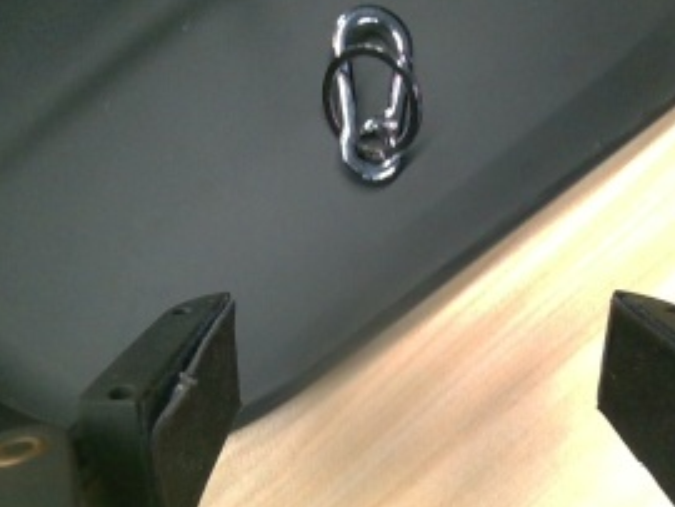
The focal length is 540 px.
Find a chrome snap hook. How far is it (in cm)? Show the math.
Location: (373, 36)
Edges: (323, 93), (421, 93)
Span in pixels = 421 − 323 = 98 px
Physical span ≈ 2.9 cm
Distance = focal length × physical span ÷ span in pixels = 540 × 2.9 ÷ 98 = 16.0 cm
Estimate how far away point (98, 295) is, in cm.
15.6
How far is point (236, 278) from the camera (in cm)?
15.7
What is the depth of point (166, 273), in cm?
15.7
